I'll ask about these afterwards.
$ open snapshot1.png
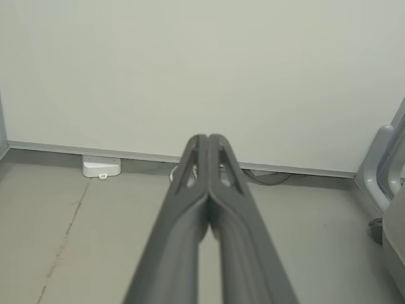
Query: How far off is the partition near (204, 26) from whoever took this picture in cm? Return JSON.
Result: {"answer_cm": 66}
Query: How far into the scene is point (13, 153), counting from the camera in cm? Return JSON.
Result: {"answer_cm": 88}
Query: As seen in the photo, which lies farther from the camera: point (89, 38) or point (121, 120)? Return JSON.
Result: {"answer": "point (121, 120)"}
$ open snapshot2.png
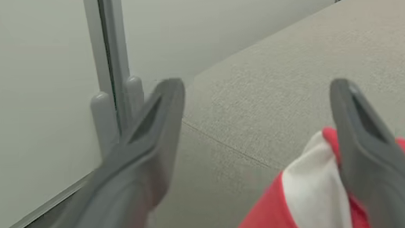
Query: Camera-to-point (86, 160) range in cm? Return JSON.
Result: {"answer_cm": 83}
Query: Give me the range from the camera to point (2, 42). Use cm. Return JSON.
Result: {"answer_cm": 62}
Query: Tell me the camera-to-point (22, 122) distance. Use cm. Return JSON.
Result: {"answer_cm": 69}
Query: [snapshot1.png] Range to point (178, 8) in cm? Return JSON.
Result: {"answer_cm": 63}
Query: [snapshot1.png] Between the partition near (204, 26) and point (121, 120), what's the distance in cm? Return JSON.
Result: {"answer_cm": 30}
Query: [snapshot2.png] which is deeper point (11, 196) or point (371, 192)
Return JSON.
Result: {"answer": "point (11, 196)"}
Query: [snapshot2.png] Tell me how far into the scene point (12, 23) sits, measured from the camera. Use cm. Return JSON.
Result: {"answer_cm": 62}
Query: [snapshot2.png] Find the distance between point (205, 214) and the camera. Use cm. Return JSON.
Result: {"answer_cm": 51}
